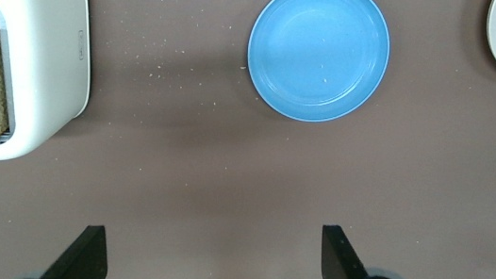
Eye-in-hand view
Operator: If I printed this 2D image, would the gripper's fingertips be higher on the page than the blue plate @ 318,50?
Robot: No.
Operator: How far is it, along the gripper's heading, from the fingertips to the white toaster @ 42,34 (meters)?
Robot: Approximately 0.210 meters.
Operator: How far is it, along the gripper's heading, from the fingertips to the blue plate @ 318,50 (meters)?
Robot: Approximately 0.366 meters.
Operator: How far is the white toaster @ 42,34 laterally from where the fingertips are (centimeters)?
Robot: 18.7 centimeters to the left.
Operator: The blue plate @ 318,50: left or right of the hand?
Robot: Right.
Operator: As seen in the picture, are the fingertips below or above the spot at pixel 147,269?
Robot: Above.
